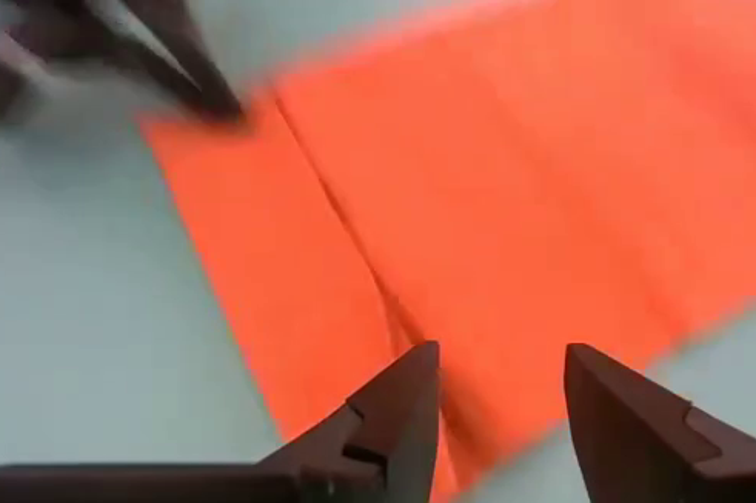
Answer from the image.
Is the towel located at (573,200) positioned less than 22 cm from the arm's fingertips? Return a boolean. True
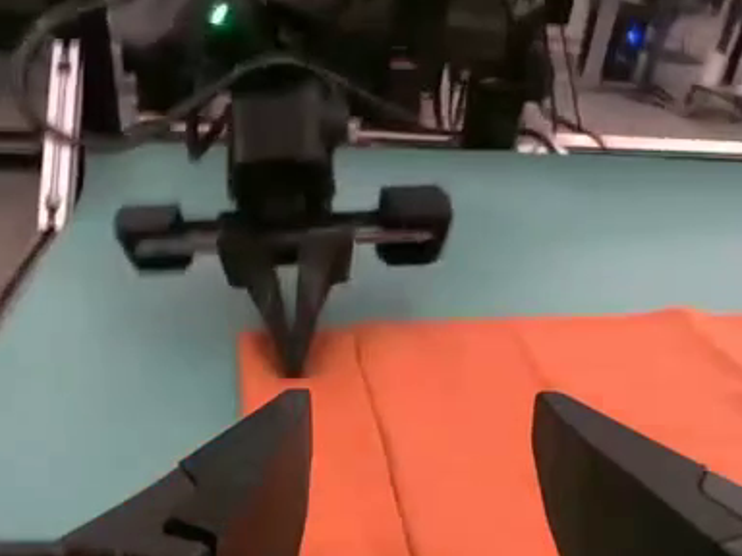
Is the towel located at (609,387) positioned less than 10 cm from the arm's fingertips? Return a boolean. False
